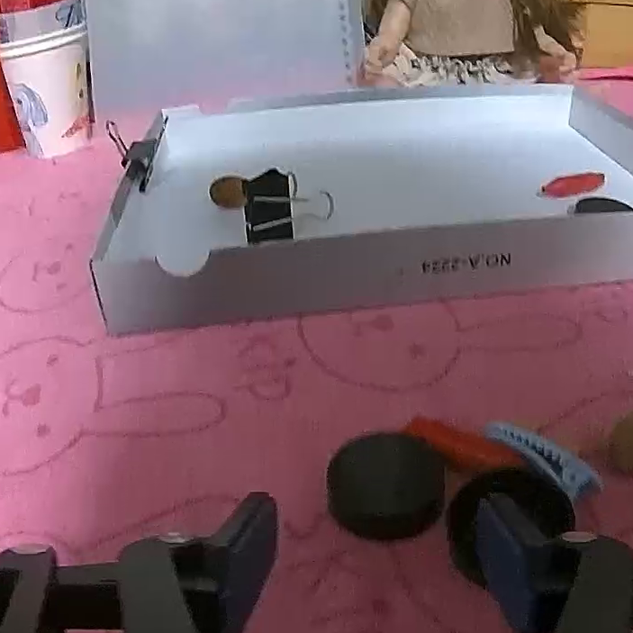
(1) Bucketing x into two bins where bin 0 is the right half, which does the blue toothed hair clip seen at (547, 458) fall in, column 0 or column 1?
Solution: column 0
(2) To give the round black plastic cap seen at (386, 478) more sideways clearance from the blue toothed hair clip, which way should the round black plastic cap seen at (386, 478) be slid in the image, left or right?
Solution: left
